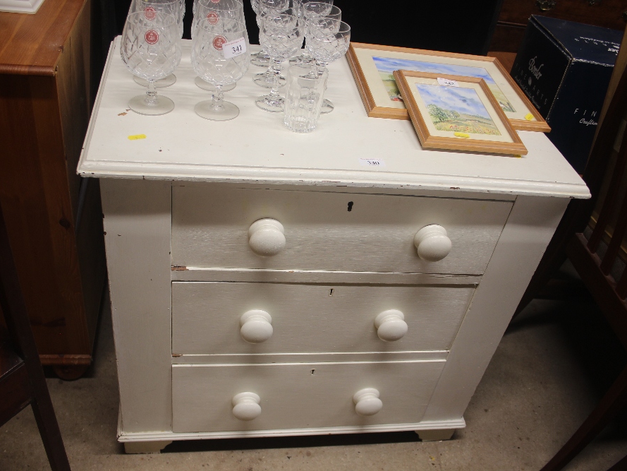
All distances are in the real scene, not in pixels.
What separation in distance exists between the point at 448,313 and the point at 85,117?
860 millimetres

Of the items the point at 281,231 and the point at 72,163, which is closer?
the point at 281,231

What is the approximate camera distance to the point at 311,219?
92 cm

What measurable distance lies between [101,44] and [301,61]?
0.58m

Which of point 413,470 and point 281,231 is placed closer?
point 281,231

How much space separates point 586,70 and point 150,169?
1.02m

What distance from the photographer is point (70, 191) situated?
1.10 m

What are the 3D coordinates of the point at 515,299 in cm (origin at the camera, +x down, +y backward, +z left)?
(12, -109, -37)

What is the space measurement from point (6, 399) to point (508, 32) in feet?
5.90

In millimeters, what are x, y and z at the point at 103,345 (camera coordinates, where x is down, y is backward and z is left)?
(273, -1466, 521)

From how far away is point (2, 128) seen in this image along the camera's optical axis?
98 cm

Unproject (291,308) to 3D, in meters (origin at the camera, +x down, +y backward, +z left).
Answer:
(0.13, -1.04, 0.04)

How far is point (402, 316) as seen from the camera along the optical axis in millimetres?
1075

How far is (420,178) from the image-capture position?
2.89 ft

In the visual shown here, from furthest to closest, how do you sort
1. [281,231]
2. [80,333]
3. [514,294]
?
[80,333], [514,294], [281,231]

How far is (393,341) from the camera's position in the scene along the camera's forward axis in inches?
43.9

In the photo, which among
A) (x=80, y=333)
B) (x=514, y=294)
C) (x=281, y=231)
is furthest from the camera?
(x=80, y=333)

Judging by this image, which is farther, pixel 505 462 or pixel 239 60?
pixel 505 462

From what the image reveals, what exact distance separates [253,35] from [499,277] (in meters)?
0.85

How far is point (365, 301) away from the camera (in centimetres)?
106

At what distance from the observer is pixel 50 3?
3.74ft

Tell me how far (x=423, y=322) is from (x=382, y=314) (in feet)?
0.29

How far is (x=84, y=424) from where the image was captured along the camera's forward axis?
51.1 inches
